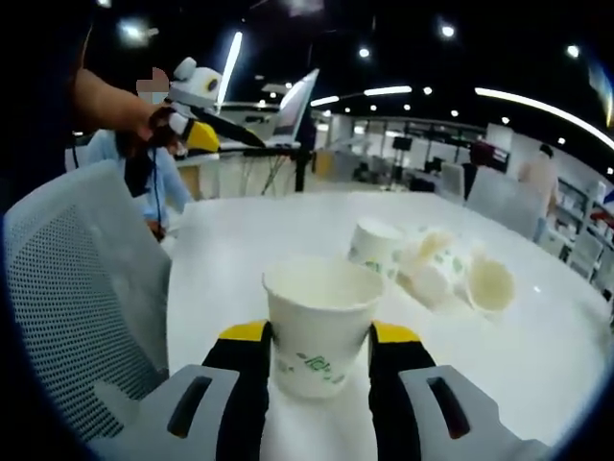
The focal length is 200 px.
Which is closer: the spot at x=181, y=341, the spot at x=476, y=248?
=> spot at x=181, y=341
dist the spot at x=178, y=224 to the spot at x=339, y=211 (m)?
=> 0.762
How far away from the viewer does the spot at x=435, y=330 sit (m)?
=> 0.175
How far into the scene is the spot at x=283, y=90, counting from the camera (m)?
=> 4.685
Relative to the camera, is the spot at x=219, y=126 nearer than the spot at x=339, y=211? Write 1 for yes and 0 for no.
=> 1
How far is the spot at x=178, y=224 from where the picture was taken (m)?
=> 0.796
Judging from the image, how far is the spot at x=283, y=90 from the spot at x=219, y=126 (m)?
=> 5.917
